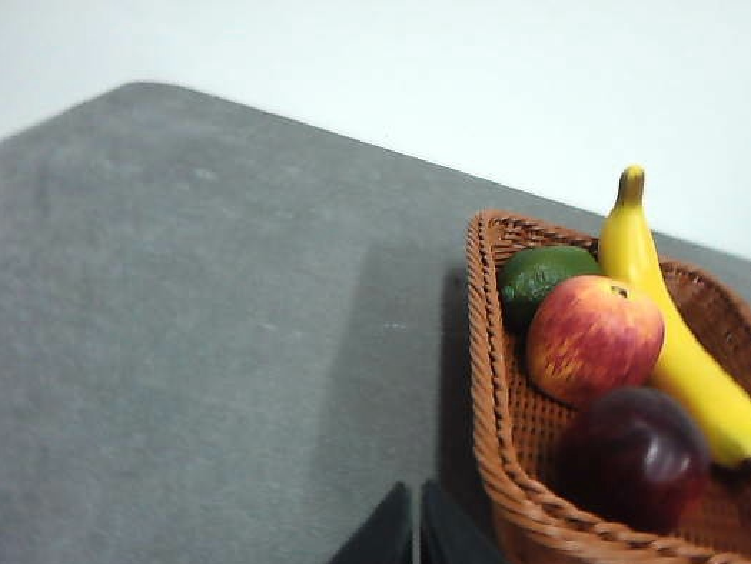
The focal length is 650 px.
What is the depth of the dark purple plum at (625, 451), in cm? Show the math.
Physical span ≈ 5.8 cm
Edges: (574, 424), (700, 491)
Apparent span = √((700 − 574)² + (491 − 424)²) = 143 px
Depth = focal length × physical span / apparent span = 650 × 5.8 / 143 = 26.4 cm
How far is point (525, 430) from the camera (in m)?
0.337
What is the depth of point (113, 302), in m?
0.339
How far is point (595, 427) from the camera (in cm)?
28.3
